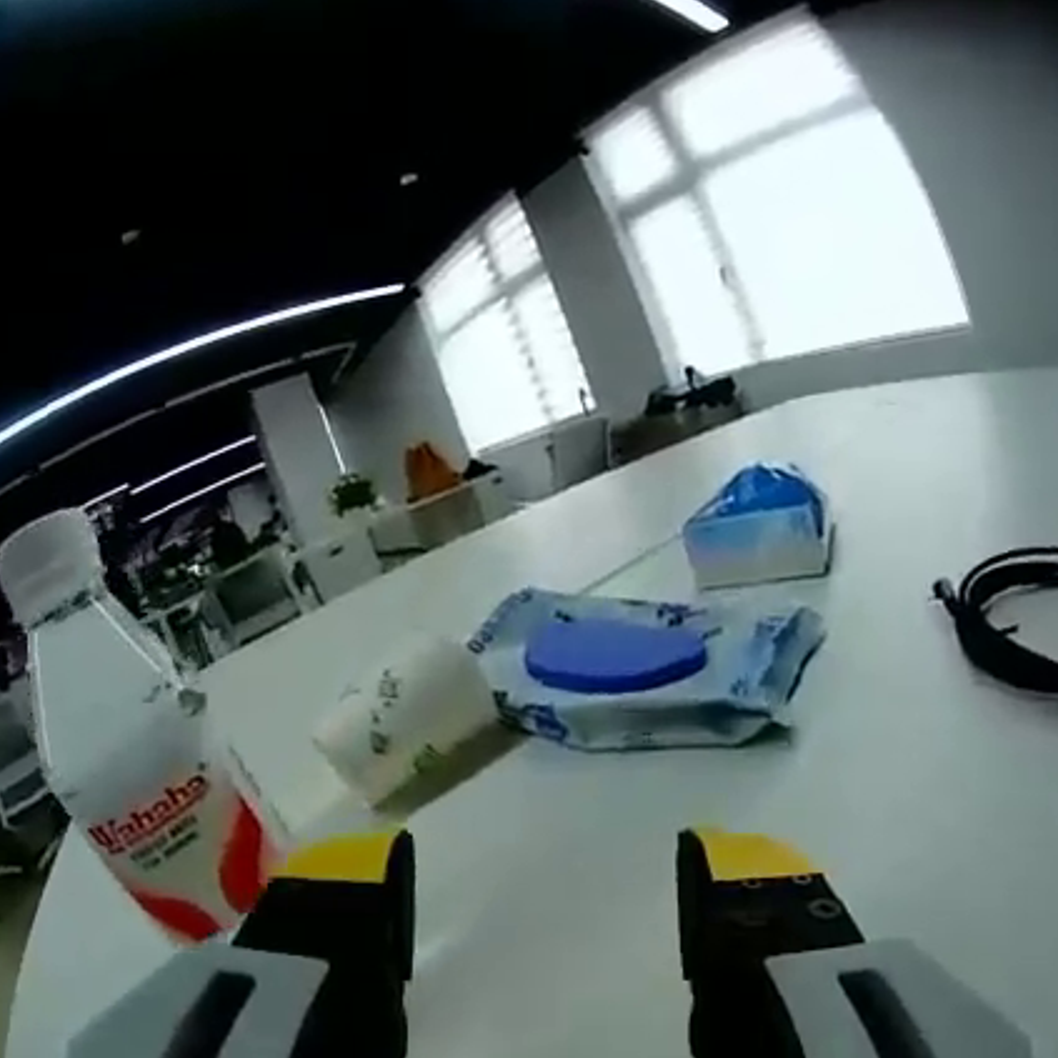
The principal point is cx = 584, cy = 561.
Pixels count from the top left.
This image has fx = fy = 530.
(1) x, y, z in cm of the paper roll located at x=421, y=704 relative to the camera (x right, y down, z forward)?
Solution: -6.8, 5.7, 25.2
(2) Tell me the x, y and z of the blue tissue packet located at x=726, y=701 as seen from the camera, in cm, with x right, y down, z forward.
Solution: 6.9, 4.7, 21.0
